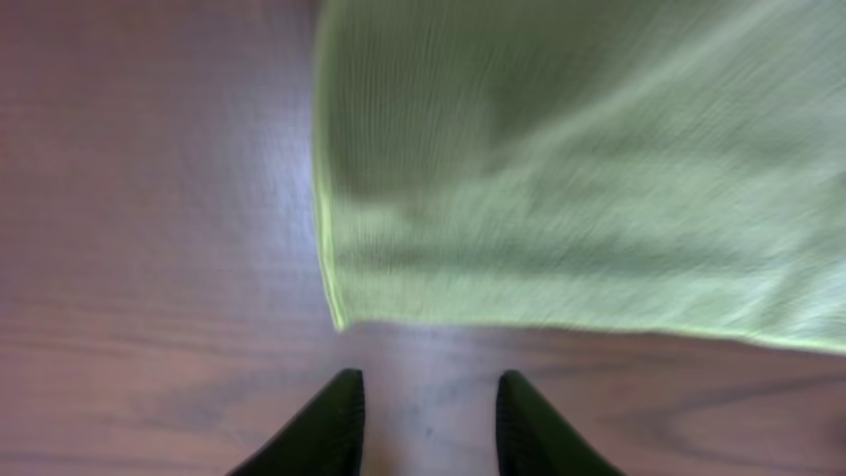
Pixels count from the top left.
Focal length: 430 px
### What horizontal-and-vertical displacement aligns the gripper with the green cloth seen at x=579, y=150? Give it in m.
right 0.044 m / up 0.042 m

### Estimate the camera's range to the green cloth seen at x=579, y=150. Give it in m.
0.120 m

